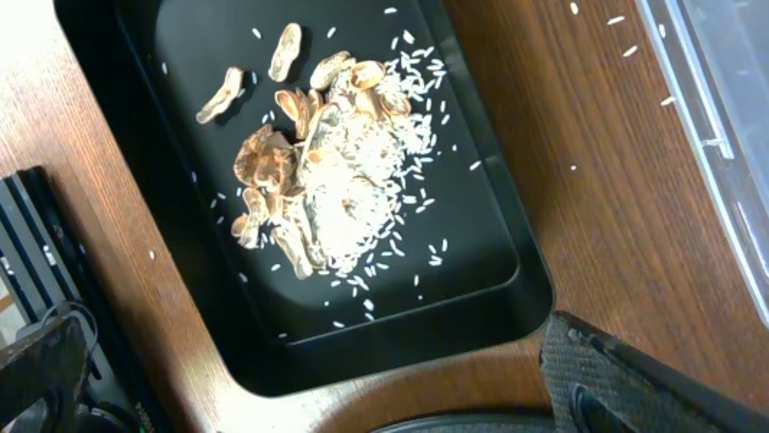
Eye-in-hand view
> Follow the gripper's pointing line: does it get within 4.4 cm of the shallow black tray seen at x=155, y=5?
no
> Please estimate how far the shallow black tray seen at x=155, y=5 lies ahead of the gripper tips along its pointing axis. Use centimeters.
The shallow black tray seen at x=155, y=5: 22.3 cm.
